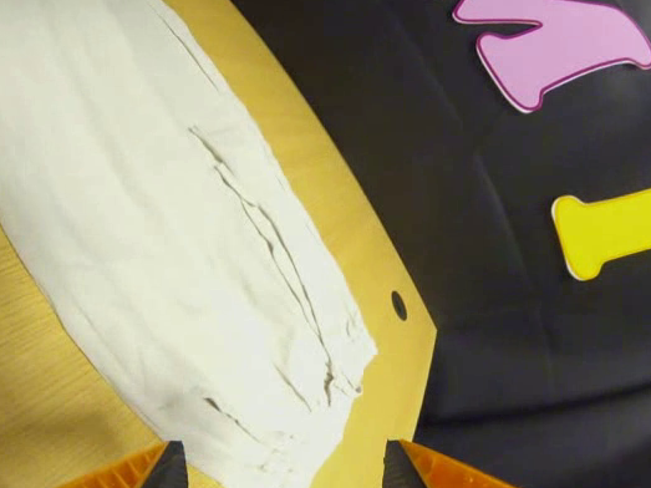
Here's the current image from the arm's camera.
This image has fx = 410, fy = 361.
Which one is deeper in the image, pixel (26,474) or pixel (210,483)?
pixel (210,483)

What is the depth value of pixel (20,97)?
203 millimetres

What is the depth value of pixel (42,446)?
139 millimetres

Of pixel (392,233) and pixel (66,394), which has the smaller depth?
pixel (66,394)

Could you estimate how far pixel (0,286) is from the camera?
159 millimetres

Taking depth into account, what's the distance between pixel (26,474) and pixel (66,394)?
59 millimetres

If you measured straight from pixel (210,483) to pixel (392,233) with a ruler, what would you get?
653 millimetres

